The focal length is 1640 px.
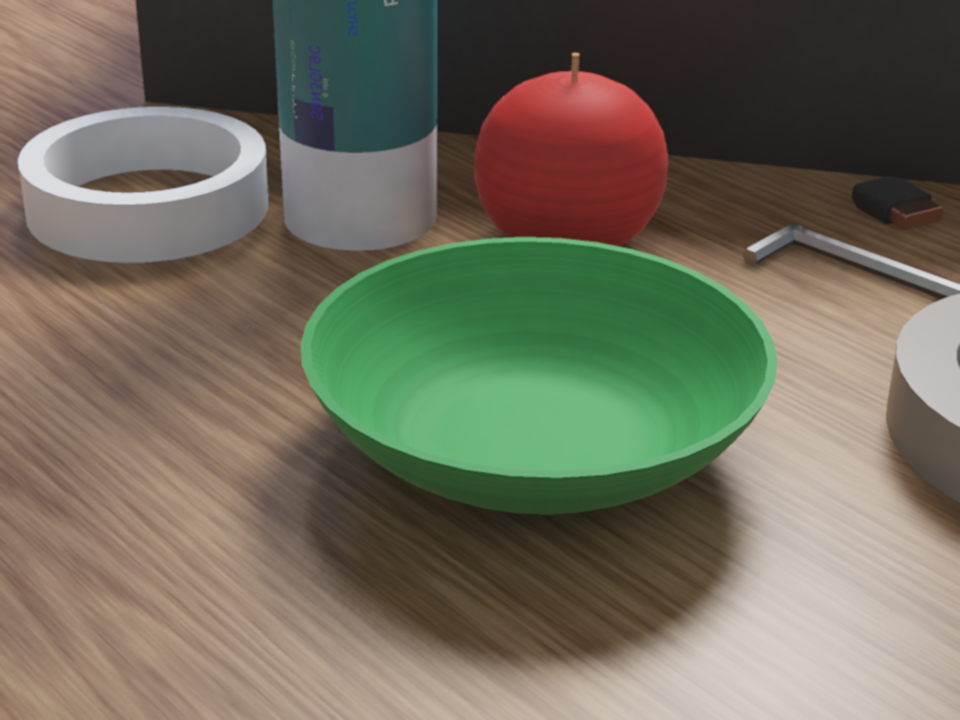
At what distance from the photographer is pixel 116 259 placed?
0.61m

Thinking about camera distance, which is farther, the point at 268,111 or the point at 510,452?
the point at 268,111

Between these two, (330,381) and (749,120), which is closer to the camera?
(330,381)

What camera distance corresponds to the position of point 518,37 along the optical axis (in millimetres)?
693

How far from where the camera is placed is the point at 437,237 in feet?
2.08

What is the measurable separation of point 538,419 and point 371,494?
62 millimetres

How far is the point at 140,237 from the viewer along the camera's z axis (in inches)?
23.85

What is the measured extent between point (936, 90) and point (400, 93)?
22.5 centimetres

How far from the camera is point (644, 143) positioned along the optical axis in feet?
1.92

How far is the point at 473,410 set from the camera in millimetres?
518

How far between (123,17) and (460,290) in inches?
15.08

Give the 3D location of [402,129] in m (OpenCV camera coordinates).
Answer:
(-0.029, -0.085, 0.603)

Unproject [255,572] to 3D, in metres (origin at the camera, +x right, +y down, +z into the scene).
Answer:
(-0.062, 0.059, 0.452)

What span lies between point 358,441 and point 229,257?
0.599 ft

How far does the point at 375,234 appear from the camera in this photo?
62.0cm

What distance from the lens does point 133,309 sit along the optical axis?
0.58m

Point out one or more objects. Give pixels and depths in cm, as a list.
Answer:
- plug (896, 202): 64.4 cm
- bowl (538, 371): 53.9 cm

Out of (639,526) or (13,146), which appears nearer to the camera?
(639,526)
